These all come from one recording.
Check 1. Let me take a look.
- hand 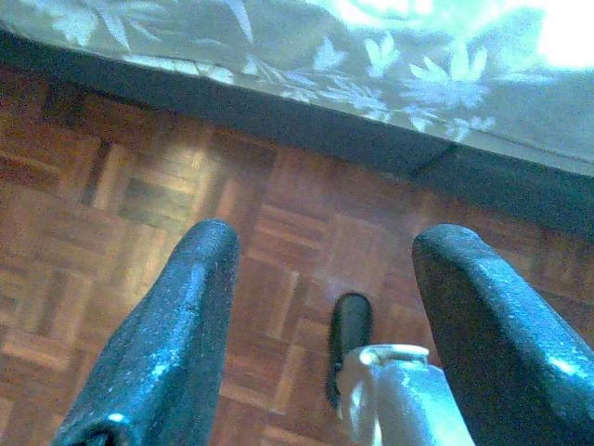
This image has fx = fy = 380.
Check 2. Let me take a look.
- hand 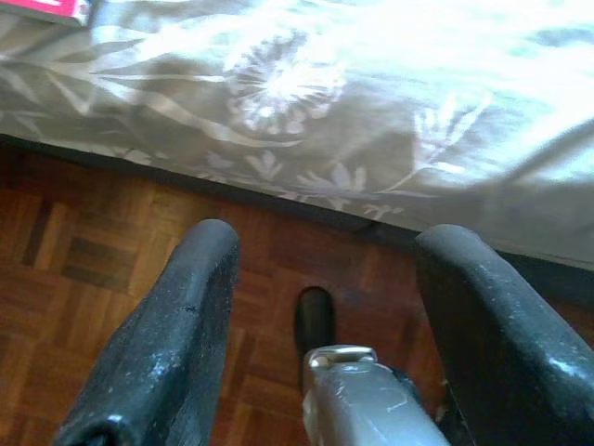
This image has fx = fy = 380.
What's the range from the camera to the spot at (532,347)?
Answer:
The image puts the spot at (532,347) at a depth of 5.9 cm.
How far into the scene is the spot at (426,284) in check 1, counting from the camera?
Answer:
The distance from the camera to the spot at (426,284) in check 1 comes out to 9.8 cm.
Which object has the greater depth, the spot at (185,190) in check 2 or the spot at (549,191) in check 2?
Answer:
From the camera's viewpoint, the farther of the spot at (185,190) in check 2 and the spot at (549,191) in check 2 is the spot at (185,190) in check 2.
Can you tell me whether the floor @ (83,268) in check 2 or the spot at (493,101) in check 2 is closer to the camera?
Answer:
Of the floor @ (83,268) in check 2 and the spot at (493,101) in check 2, the camera is closer to the spot at (493,101) in check 2.
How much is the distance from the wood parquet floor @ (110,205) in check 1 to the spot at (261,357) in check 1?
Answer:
The distance separating the wood parquet floor @ (110,205) in check 1 and the spot at (261,357) in check 1 is roughly 38.8 cm.
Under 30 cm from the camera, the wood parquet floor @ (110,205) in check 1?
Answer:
No.
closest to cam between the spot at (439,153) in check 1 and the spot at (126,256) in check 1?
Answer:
Measured from the camera, the closer of the spot at (439,153) in check 1 and the spot at (126,256) in check 1 is the spot at (439,153) in check 1.
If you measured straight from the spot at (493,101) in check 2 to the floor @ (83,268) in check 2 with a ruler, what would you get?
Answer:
The actual distance between the spot at (493,101) in check 2 and the floor @ (83,268) in check 2 is close to 71.7 cm.
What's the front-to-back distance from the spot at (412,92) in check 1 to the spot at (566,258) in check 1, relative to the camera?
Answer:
The depth offset of the spot at (566,258) in check 1 relative to the spot at (412,92) in check 1 is 34.0 cm.
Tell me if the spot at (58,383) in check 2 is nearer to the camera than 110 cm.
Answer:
Yes.
